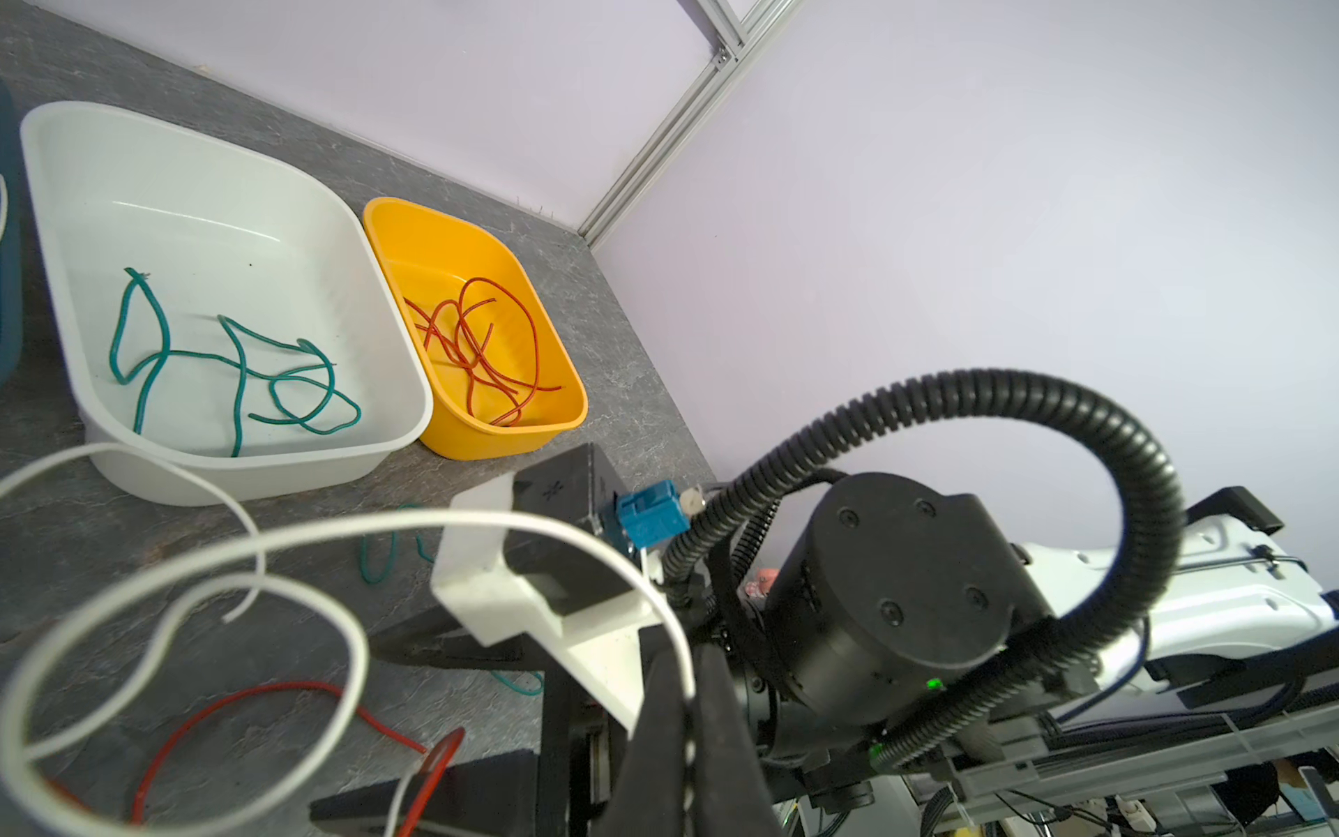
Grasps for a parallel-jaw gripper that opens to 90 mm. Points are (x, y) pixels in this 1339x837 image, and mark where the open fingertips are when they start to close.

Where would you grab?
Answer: [[172, 596], [369, 584]]

